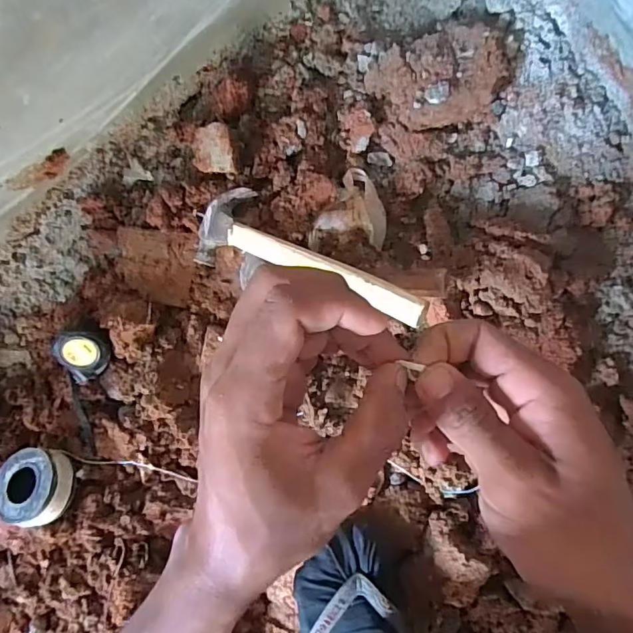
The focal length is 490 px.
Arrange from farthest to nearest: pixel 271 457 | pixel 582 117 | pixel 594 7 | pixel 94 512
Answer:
pixel 94 512
pixel 582 117
pixel 594 7
pixel 271 457

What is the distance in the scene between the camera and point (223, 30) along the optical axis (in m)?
0.529

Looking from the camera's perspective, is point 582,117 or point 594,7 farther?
point 582,117

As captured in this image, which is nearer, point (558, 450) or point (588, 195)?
point (558, 450)

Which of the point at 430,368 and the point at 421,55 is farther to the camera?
the point at 421,55

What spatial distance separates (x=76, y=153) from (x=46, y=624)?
0.571 metres

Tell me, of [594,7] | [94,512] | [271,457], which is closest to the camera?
[271,457]

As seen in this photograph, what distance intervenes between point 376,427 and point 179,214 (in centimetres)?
44.6

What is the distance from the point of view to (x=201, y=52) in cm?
53.7

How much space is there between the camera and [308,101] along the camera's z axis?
1.842ft

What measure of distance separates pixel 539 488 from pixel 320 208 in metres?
0.420

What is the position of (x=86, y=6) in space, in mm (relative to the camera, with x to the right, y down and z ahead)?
(-191, -258, 410)

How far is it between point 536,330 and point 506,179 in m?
0.170

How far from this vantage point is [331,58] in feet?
1.869

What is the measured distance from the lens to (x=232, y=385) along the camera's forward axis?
19.1 cm

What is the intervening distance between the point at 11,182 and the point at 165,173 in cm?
16.4

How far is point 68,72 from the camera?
0.457 metres

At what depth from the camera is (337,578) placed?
1.676 ft

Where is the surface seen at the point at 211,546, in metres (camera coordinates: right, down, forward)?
(-0.046, 0.101, 0.215)

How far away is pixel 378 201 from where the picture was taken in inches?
22.85

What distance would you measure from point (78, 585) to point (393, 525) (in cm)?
38.4

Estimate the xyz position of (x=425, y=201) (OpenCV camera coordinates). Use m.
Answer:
(0.129, -0.135, 0.580)

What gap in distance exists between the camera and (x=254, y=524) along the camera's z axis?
200mm
